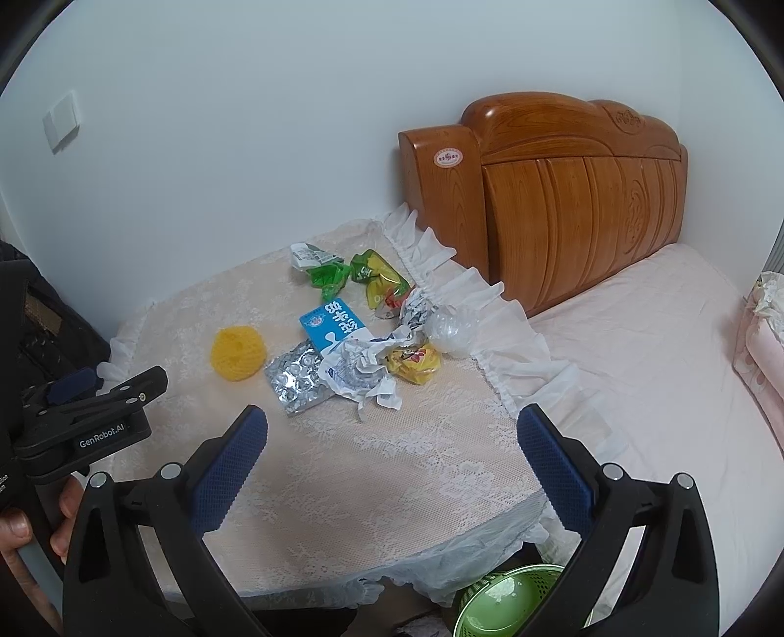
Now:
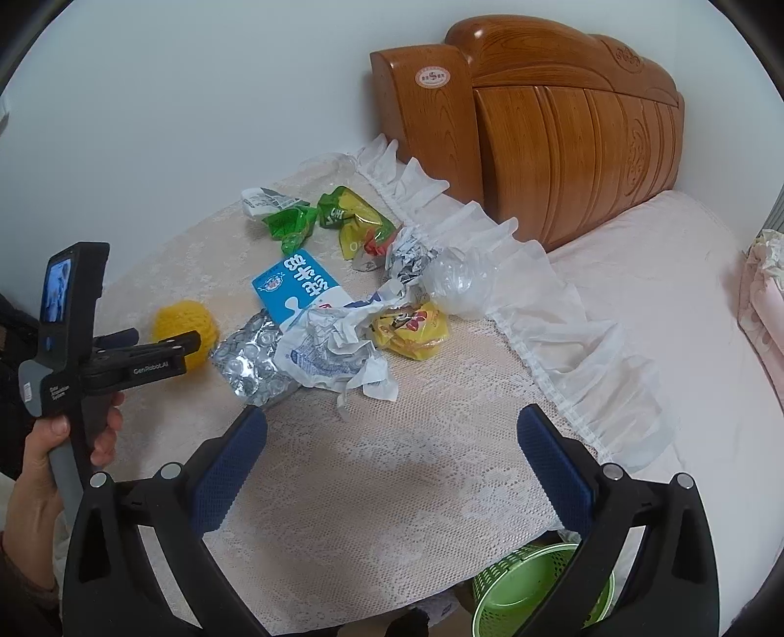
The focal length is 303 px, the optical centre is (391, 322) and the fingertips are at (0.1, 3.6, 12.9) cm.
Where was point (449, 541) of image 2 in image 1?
[429, 512]
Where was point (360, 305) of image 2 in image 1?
[380, 340]
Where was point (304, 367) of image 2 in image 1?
[337, 381]
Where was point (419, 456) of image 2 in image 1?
[412, 449]
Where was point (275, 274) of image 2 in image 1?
[317, 314]
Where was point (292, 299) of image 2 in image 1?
[331, 334]
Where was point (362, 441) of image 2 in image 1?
[373, 436]
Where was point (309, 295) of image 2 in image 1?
[344, 332]
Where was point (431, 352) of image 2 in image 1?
[427, 378]
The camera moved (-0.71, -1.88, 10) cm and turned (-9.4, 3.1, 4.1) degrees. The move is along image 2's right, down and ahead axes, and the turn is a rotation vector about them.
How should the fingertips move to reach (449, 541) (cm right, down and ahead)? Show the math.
In image 1: (429, 512)
Lens distortion: too large to triangulate
Depth ≈ 16.4 cm
Right of the camera ≈ 4.0 cm
Down from the camera ≈ 14.9 cm
Offset = (right, down, depth) - fingertips = (4.0, 14.9, 16.4) - (0.1, 3.6, 12.9) = (3.9, 11.3, 3.5) cm
Is that point where the fingertips would close? no
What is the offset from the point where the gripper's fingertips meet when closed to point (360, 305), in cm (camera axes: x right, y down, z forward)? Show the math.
In image 1: (380, 340)
Lens distortion: too large to triangulate
Depth ≈ 20.7 cm
Right of the camera = (x - centre x) * depth / focal length = (360 - 391) * 20.7 / 303 = -2.1 cm
Down from the camera = (y - centre y) * depth / focal length = (305 - 322) * 20.7 / 303 = -1.2 cm
Offset = (right, down, depth) - fingertips = (-2.1, -1.2, 20.7) - (0.1, 3.6, 12.9) = (-2.2, -4.8, 7.8) cm
Is that point where the fingertips would close? no
